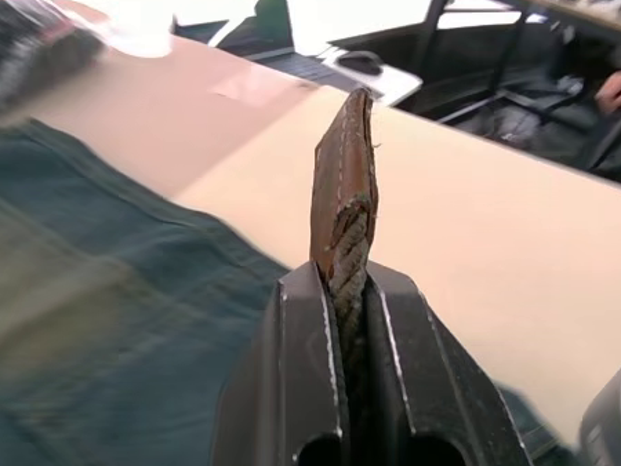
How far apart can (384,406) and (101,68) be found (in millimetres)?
567

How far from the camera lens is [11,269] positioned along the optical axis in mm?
288

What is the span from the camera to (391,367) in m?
0.065

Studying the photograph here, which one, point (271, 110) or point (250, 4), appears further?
point (250, 4)

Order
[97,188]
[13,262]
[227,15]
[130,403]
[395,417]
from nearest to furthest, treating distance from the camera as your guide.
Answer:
[395,417] < [130,403] < [13,262] < [97,188] < [227,15]

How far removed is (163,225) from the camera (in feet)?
1.121

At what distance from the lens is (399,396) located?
0.062 meters

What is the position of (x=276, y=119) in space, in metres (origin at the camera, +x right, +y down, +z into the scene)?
(-0.033, -0.109, 0.528)

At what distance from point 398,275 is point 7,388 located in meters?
0.212

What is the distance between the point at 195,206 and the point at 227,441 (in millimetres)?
336

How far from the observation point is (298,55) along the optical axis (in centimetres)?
113.0

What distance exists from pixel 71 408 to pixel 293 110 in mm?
388

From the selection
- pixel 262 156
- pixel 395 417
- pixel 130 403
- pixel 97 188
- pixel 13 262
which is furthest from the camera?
pixel 262 156

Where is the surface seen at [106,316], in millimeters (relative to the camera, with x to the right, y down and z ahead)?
(-103, 42, 273)

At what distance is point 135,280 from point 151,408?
8.5cm

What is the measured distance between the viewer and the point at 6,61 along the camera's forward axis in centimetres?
41.9

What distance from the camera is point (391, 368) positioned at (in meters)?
0.065

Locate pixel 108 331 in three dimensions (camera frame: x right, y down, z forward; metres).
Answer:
(-0.100, 0.049, 0.264)

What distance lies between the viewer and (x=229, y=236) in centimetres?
35.1

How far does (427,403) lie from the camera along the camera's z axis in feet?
0.200

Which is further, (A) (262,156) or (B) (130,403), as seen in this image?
(A) (262,156)

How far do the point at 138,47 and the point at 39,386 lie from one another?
1.389ft

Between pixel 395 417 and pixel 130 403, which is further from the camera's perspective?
pixel 130 403
